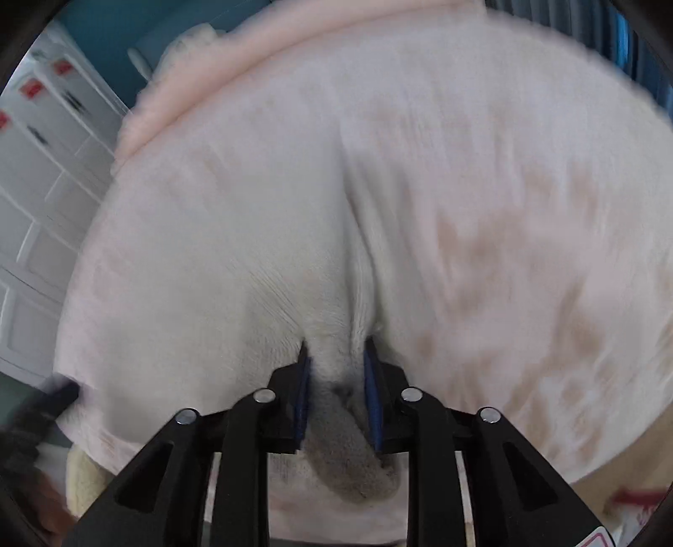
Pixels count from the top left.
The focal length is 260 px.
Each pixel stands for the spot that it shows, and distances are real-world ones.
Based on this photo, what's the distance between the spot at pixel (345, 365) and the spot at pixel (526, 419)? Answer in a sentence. The spot at pixel (526, 419) lies at a distance from the spot at pixel (345, 365) of about 0.107 meters.
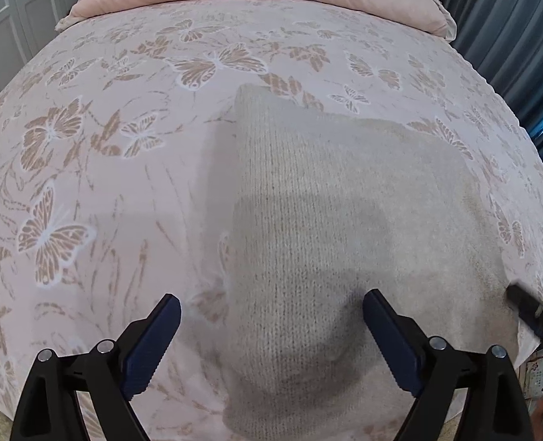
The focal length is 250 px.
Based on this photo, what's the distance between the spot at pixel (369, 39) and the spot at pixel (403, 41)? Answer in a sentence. The spot at pixel (403, 41) lies at a distance from the spot at pixel (369, 39) of about 0.247 meters.
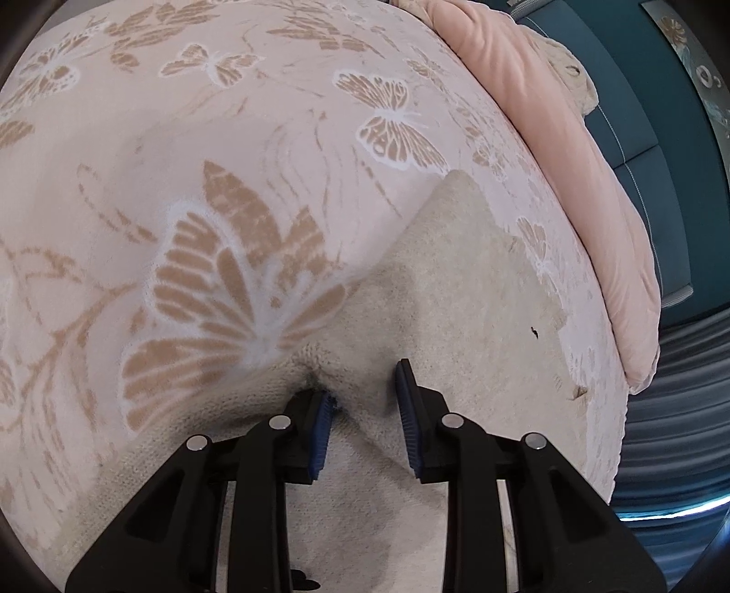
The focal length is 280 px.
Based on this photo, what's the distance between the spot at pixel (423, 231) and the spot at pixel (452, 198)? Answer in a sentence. The spot at pixel (452, 198) lies at a distance from the spot at pixel (423, 231) of about 0.058 meters.
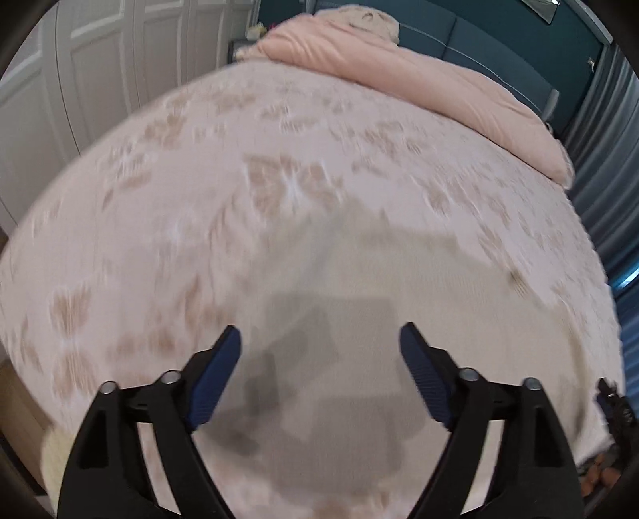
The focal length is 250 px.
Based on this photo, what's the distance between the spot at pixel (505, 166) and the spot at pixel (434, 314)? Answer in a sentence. The spot at pixel (434, 314) lies at a distance from the spot at pixel (505, 166) of about 0.806 meters.
